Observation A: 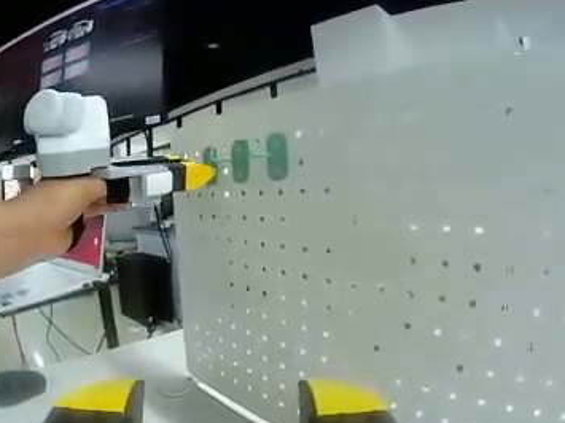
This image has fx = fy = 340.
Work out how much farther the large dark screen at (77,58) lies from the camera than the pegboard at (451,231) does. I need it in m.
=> 0.369 meters
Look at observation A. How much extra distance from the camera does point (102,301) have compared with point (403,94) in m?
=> 0.532 meters
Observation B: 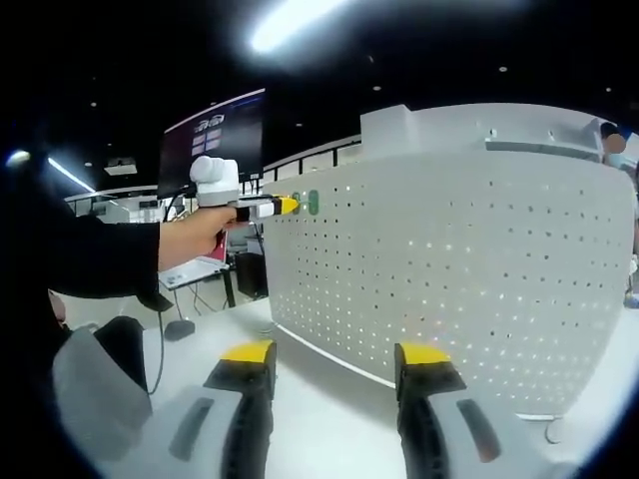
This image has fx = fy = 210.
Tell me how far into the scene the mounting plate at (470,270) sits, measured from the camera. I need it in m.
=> 0.212 meters
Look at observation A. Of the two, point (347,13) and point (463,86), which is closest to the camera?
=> point (463,86)
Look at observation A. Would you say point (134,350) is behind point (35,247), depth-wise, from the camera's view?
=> yes
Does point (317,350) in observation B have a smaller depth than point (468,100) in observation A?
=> no
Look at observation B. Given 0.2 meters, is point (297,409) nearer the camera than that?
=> no
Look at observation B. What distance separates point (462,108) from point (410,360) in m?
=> 3.022 meters
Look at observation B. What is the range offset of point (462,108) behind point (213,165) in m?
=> 1.647 meters
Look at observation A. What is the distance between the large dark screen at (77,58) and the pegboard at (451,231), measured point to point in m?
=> 0.759 meters
